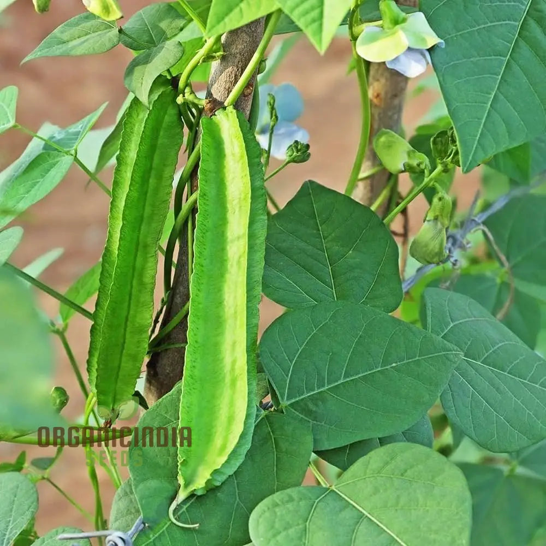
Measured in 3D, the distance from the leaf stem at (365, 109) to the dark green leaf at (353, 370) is 15.0 cm.
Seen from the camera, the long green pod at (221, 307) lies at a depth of 41.1 cm.
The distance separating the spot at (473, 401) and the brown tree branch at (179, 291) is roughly 14.8 cm.
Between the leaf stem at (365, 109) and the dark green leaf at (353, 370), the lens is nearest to the dark green leaf.
